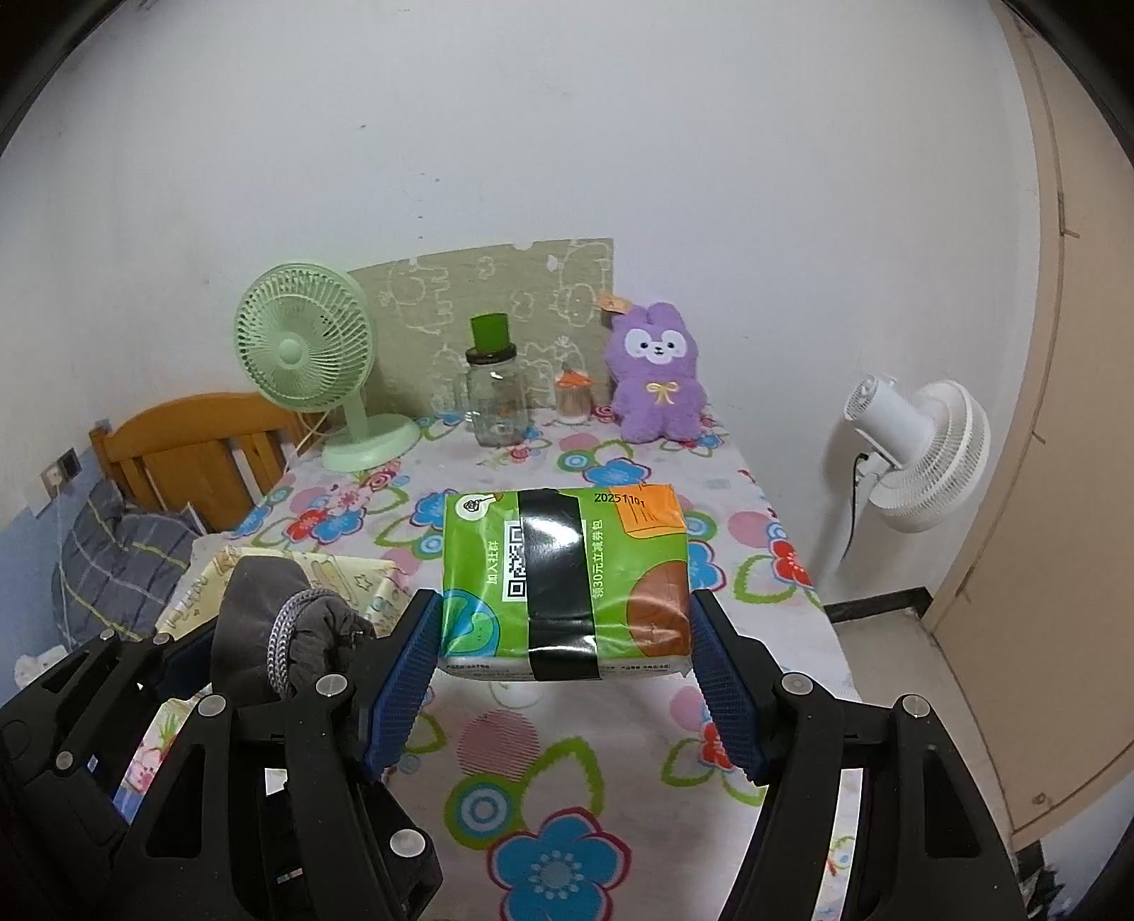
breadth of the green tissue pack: 0.067 metres
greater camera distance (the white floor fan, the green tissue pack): The white floor fan
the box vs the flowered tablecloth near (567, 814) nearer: The flowered tablecloth
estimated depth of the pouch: 0.098 metres
